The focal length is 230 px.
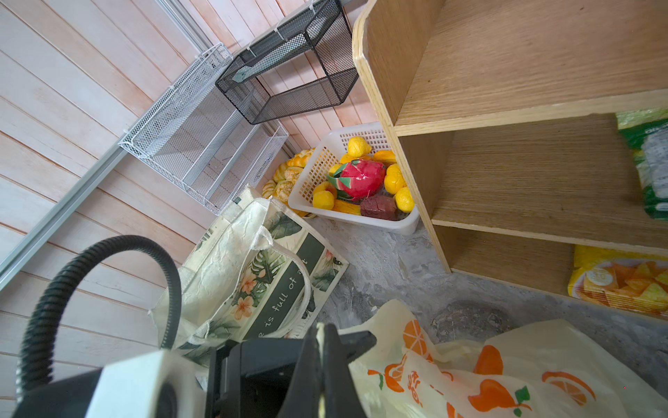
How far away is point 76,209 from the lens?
0.534 m

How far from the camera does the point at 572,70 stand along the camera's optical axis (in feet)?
0.473

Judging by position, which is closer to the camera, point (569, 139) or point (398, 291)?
point (569, 139)

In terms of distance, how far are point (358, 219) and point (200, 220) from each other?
51.8 centimetres

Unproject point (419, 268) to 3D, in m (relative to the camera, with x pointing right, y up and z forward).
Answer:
(0.197, -0.115, 0.451)

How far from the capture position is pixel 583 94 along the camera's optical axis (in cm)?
13.3

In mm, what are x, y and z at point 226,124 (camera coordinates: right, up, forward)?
(-250, 207, 641)

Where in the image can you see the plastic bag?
(506,365)

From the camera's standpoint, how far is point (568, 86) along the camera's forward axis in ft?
0.460

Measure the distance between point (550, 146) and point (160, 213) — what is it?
31.85 inches

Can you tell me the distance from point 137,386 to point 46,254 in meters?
0.686

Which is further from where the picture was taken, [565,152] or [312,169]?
[312,169]

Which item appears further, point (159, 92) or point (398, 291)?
point (159, 92)

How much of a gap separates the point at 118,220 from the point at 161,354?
26.08 inches

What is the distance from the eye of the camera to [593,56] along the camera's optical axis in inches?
5.58

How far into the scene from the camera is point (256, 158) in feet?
2.436

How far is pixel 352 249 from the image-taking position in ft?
1.836

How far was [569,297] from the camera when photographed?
1.008ft
